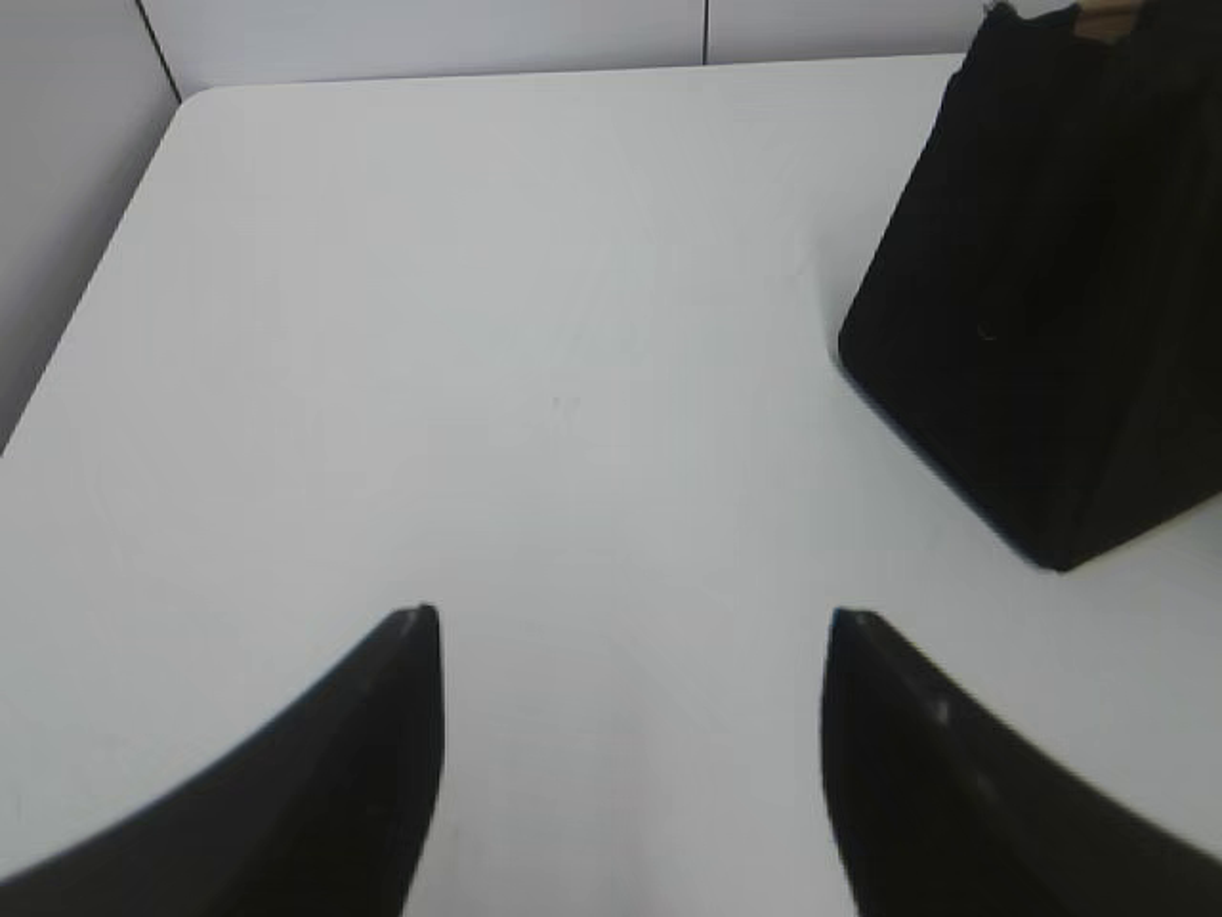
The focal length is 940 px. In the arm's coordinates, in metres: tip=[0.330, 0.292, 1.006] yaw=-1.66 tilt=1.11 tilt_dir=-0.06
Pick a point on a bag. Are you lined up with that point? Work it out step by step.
Bag: pixel (1051, 287)
Spot straight below the gripper: below the image
Error right in the image ~ 0.163 m
Error up in the image ~ 0.240 m
Image right, in the arm's axes = (cos(yaw), sin(yaw)) = (cos(-1.66), sin(-1.66)) = (-0.089, -0.996)
Image up, in the arm's axes = (-sin(yaw), cos(yaw)) = (0.996, -0.089)
Move = error right * image right + error up * image up = 0.163 * (-0.089, -0.996) + 0.240 * (0.996, -0.089) = (0.225, -0.184) m
Target = tip + move = (0.330, 0.292) + (0.225, -0.184) = (0.555, 0.108) m
Length of the move = sqrt(0.225**2 + (-0.184)**2) = 0.291 m
Lined up (within 0.02 m)? 0.291 >= 0.02, so no
